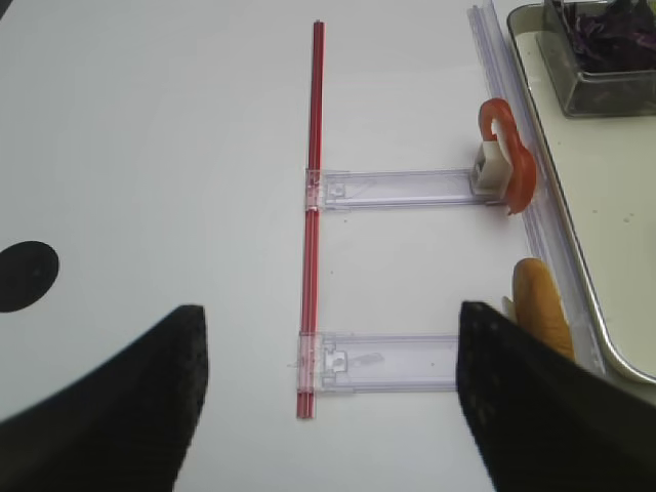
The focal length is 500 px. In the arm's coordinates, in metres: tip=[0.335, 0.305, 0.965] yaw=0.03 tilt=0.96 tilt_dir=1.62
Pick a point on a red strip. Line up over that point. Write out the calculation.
Red strip: pixel (313, 206)
Where the gripper would land: (338, 465)
Offset right in the picture ≈ -0.016 m
Offset up in the picture ≈ 0.182 m
Picture right, in the arm's axes = (cos(yaw), sin(yaw)) = (cos(0.03), sin(0.03)) = (1.000, 0.030)
Picture up, in the arm's axes = (-sin(yaw), cos(yaw)) = (-0.030, 1.000)
Move = offset right × picture right + offset up × picture up = -0.016 × (1.000, 0.030) + 0.182 × (-0.030, 1.000) = (-0.021, 0.182) m
New position = tip + move = (0.335, 0.305) + (-0.021, 0.182) = (0.314, 0.487) m
Distance to move = √((-0.021)² + 0.182²) = 0.183 m
Lined up already (within 0.02 m)? 0.183 ≥ 0.02, so no
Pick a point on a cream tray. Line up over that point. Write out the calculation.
Cream tray: pixel (575, 206)
Where the gripper would land: (338, 465)
Offset right in the picture ≈ 0.180 m
Offset up in the picture ≈ 0.173 m
Picture right, in the arm's axes = (cos(yaw), sin(yaw)) = (cos(0.03), sin(0.03)) = (1.000, 0.030)
Picture up, in the arm's axes = (-sin(yaw), cos(yaw)) = (-0.030, 1.000)
Move = offset right × picture right + offset up × picture up = 0.180 × (1.000, 0.030) + 0.173 × (-0.030, 1.000) = (0.175, 0.178) m
New position = tip + move = (0.335, 0.305) + (0.175, 0.178) = (0.510, 0.483) m
Distance to move = √(0.175² + 0.178²) = 0.250 m
Lined up already (within 0.02 m)? 0.250 ≥ 0.02, so no
